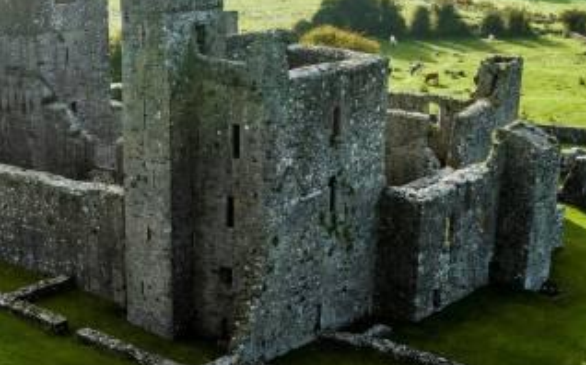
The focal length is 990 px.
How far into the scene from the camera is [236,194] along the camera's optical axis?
27.0 meters

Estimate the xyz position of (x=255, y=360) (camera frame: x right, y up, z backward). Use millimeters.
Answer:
(-1036, -4826, -26753)

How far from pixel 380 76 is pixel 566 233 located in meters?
13.5

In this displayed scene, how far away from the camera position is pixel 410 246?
30222 mm

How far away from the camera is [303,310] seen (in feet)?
92.4

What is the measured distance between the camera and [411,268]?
1189 inches

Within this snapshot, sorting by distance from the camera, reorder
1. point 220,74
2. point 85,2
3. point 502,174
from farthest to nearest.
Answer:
point 85,2, point 502,174, point 220,74

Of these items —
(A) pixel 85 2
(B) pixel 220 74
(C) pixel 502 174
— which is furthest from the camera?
(A) pixel 85 2

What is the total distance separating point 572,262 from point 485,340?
8.30m

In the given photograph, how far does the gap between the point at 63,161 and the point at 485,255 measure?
16.6 metres

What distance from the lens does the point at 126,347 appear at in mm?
26839

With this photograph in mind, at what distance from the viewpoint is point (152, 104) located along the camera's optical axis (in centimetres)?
2704

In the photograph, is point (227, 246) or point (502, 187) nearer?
point (227, 246)

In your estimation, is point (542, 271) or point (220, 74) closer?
point (220, 74)

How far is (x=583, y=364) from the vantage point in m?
28.3

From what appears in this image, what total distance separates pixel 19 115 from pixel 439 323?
1931cm

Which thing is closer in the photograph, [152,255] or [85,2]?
[152,255]

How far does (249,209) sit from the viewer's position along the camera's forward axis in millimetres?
26750

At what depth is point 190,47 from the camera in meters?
27.3

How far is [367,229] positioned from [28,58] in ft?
55.1

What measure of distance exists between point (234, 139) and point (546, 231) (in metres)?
12.5

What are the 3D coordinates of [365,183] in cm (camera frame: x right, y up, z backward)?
(214, -3, -2976)

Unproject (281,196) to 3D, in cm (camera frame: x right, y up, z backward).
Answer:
(-34, -38, -2670)
